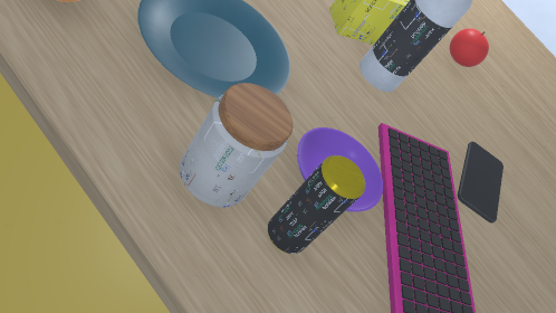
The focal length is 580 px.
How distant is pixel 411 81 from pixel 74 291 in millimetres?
767

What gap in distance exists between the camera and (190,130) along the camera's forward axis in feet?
2.335

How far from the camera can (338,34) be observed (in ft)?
3.240

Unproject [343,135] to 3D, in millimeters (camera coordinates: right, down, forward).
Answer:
(90, -28, 797)

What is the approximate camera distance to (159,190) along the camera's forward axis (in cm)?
64.1

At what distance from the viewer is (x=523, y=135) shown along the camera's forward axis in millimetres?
1092

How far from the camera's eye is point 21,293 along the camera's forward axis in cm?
111.5

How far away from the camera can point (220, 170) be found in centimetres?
60.9

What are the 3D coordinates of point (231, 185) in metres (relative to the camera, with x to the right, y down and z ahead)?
(-0.049, 0.031, 0.624)

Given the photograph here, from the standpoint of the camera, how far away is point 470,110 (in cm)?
105.4

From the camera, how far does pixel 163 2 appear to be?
2.642 feet

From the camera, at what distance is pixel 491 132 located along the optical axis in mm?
1044

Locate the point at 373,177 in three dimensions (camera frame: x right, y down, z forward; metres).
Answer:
(0.131, 0.028, 0.786)
